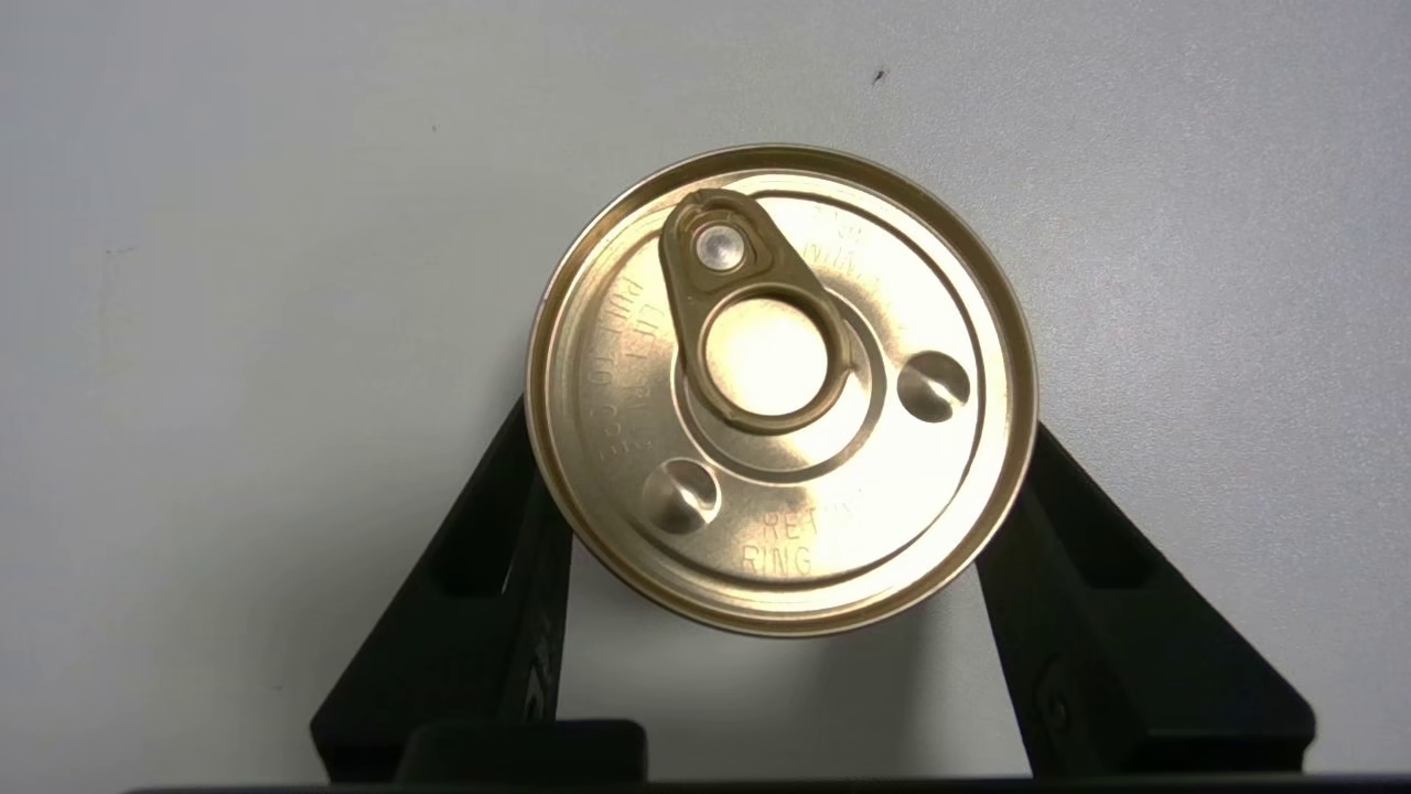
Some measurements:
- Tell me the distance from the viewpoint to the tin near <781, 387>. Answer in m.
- Approx. 0.092 m.
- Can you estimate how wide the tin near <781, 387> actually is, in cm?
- Approx. 6.8 cm.
